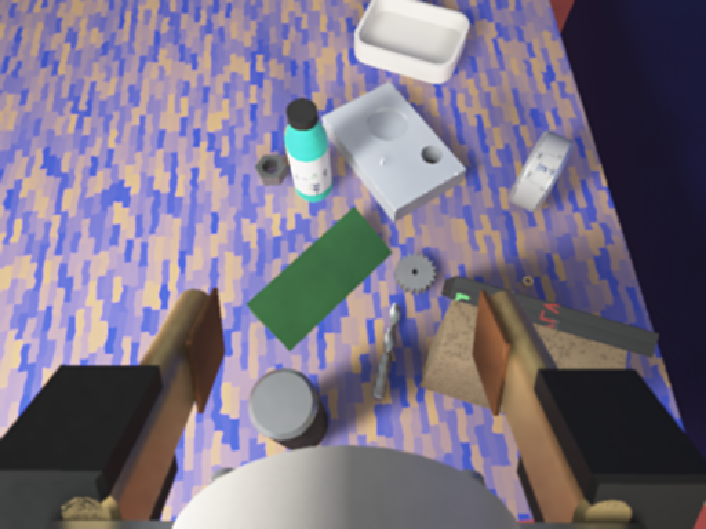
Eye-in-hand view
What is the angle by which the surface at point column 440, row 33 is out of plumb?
89 deg
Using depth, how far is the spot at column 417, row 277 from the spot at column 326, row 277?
3.8 inches
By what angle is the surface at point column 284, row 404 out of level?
0 deg
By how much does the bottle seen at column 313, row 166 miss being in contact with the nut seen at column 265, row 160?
0.5 inches
